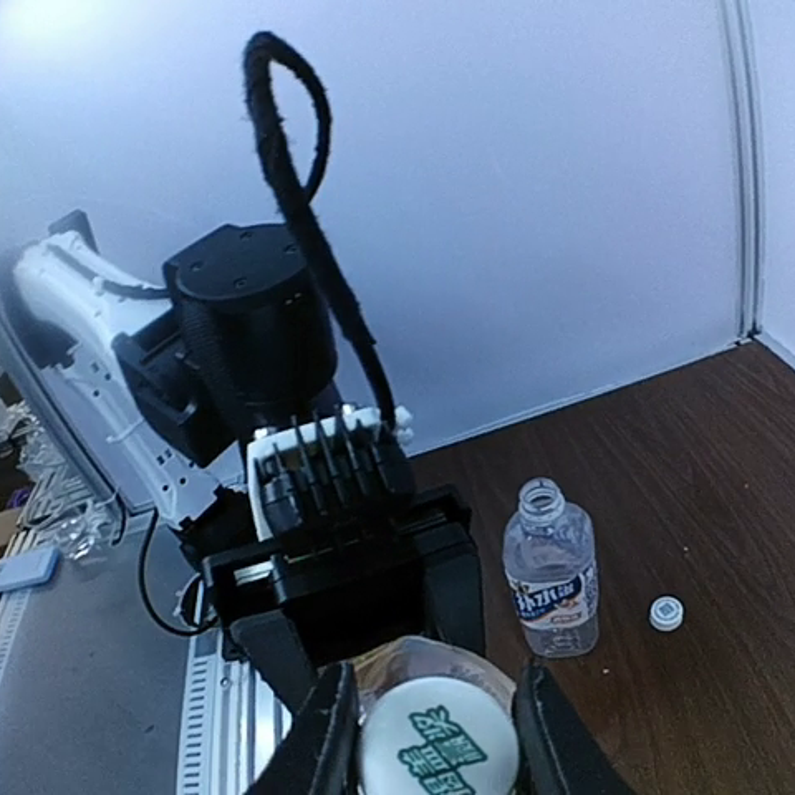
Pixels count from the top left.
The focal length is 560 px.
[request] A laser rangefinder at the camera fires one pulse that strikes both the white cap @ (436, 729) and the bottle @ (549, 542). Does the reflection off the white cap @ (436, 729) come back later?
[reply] no
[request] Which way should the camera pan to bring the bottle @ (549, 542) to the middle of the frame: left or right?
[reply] right
